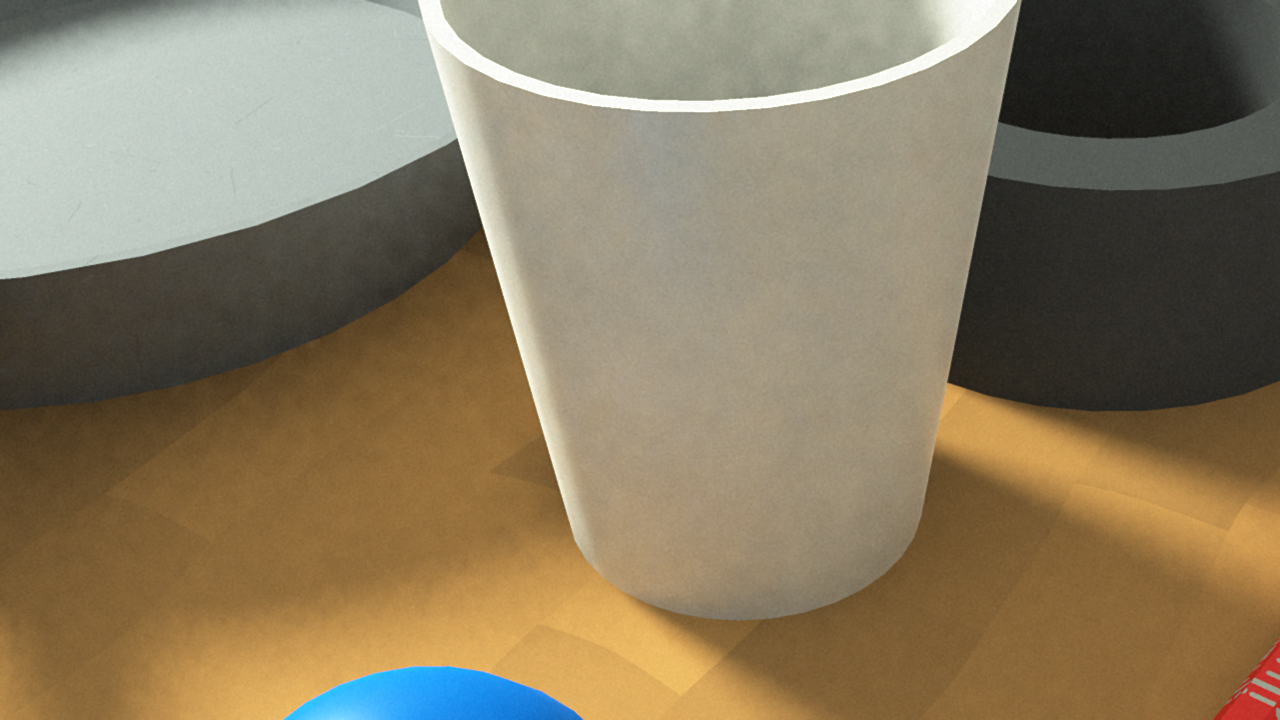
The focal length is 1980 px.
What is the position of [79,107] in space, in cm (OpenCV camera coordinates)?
(-14.0, -6.3, 49.2)

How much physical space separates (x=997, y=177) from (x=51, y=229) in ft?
0.71

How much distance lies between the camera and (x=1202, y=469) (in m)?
0.35

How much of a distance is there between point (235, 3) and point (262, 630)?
250mm

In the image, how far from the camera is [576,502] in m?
0.33

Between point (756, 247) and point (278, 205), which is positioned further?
point (278, 205)

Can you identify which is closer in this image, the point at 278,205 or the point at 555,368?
the point at 555,368

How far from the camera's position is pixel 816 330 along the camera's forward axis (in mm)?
289

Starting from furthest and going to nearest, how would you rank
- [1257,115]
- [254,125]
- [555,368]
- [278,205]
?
1. [254,125]
2. [278,205]
3. [1257,115]
4. [555,368]

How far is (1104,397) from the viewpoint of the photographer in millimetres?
369

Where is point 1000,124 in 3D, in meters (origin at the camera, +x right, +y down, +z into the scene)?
(0.067, -0.043, 0.365)

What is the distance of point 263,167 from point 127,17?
10.1 centimetres

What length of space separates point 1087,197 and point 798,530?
0.08 m

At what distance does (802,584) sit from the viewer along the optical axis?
0.33 meters

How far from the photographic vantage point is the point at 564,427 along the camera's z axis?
1.048 feet

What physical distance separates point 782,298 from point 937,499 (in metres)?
0.08

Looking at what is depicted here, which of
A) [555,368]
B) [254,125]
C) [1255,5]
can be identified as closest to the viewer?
[555,368]

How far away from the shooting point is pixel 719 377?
0.962 feet

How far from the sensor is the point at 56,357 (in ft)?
1.24

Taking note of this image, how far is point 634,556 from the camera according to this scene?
329mm

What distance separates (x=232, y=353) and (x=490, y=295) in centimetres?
5.6

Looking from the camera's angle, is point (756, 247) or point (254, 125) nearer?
point (756, 247)

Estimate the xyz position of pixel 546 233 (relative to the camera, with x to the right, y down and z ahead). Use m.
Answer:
(-0.014, -0.018, 0.287)
